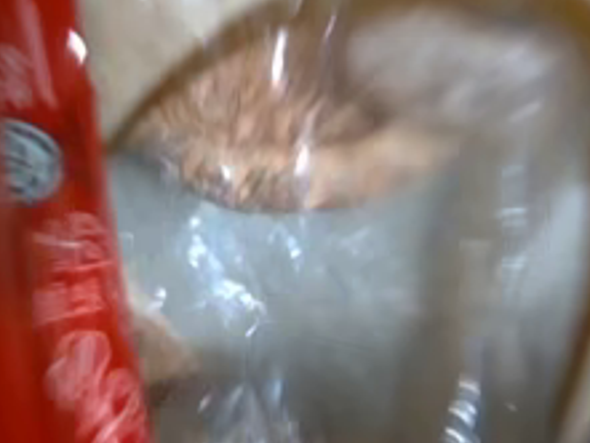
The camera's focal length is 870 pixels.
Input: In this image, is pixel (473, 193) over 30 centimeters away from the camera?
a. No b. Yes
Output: a
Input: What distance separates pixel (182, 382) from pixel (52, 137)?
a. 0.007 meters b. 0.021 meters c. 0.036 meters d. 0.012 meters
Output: c
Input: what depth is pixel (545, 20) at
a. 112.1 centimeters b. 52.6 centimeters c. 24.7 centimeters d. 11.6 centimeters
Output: d
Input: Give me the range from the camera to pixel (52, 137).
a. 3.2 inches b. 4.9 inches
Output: a
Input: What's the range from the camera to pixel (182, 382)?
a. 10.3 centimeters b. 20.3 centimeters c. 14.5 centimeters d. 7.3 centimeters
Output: a
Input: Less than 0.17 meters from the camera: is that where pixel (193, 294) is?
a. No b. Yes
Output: b
